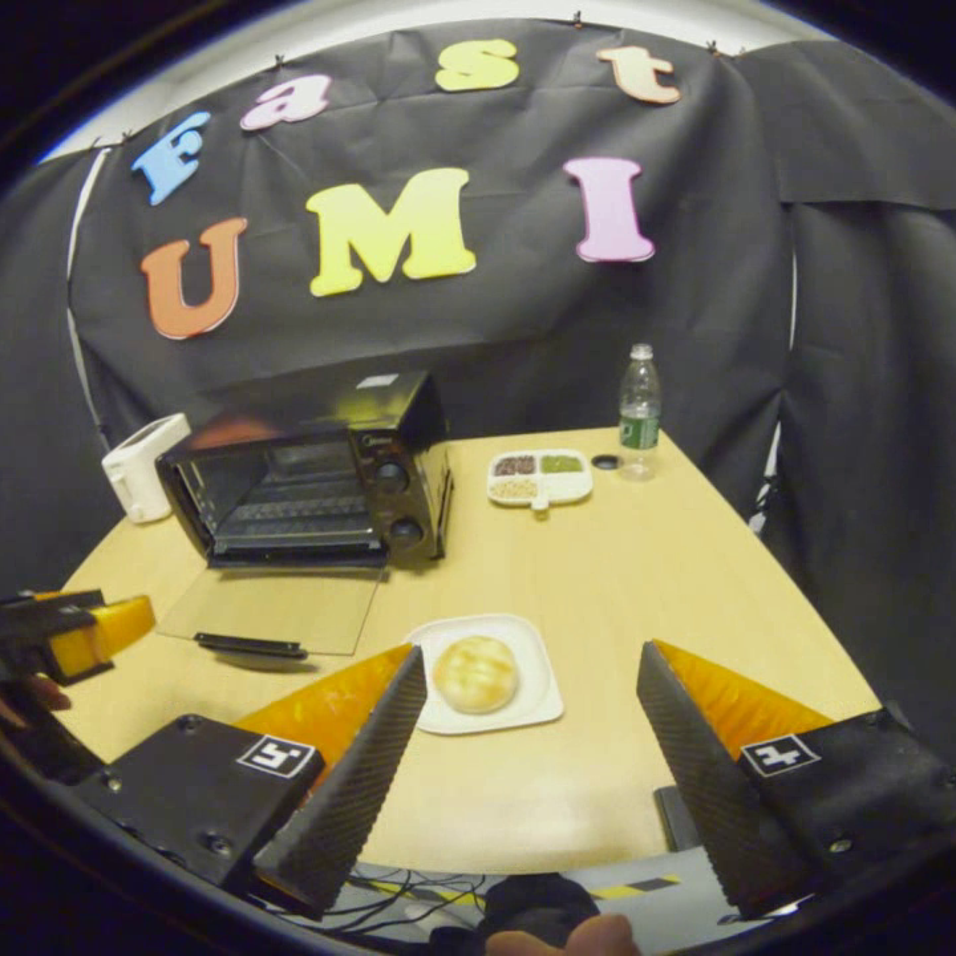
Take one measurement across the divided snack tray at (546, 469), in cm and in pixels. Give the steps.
Actual span ≈ 15.5 cm
Edges: (487, 480), (592, 473)
Span in pixels = √((592 − 487)² + (480 − 473)²) = 105 px
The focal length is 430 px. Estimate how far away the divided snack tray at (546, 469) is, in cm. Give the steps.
Distance from the camera = focal length × actual span ÷ span in pixels = 430 × 15.5 ÷ 105 = 63.5 cm
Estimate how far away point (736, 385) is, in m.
0.884
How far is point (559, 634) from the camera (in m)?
0.384
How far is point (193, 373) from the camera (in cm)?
72.5
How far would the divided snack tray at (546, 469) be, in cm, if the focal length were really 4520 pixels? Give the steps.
Distance from the camera = focal length × actual span ÷ span in pixels = 4520 × 15.5 ÷ 105 = 667.2 cm
